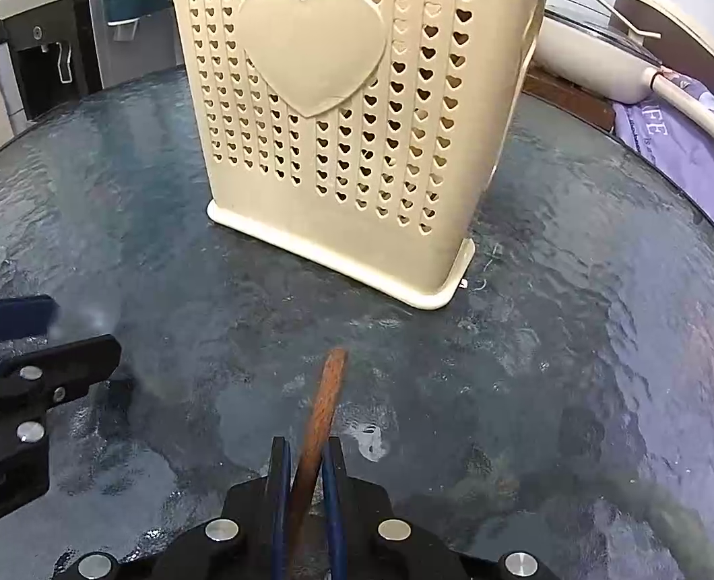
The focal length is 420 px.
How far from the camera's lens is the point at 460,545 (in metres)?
0.11

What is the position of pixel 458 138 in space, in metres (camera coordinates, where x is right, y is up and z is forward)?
(0.033, 0.049, 0.124)

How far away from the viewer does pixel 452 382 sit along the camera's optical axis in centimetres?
15.5

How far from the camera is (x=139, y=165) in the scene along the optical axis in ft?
0.84

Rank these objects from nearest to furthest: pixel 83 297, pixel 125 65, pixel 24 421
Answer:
pixel 24 421 → pixel 83 297 → pixel 125 65

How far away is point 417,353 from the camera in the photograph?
0.535 feet

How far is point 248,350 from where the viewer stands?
6.12 inches

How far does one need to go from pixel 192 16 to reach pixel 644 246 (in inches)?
12.30

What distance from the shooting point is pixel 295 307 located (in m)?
0.17

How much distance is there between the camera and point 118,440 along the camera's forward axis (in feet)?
0.40

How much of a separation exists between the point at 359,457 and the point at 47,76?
1084 mm

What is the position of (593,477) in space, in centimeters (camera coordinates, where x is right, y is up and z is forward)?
(9.5, -6.8, 13.1)

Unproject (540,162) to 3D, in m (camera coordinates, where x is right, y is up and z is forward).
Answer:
(0.159, 0.112, 0.321)

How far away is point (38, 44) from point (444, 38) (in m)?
1.00

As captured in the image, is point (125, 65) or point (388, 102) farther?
point (125, 65)

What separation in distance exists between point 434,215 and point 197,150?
203 millimetres

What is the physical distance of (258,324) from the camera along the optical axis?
0.17 metres

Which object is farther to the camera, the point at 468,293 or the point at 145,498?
the point at 468,293

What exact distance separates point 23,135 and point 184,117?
205 mm

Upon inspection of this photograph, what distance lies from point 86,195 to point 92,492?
0.670 feet

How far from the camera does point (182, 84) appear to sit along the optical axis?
1.301ft

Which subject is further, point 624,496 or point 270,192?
point 270,192

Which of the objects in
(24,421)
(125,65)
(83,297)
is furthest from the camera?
(125,65)
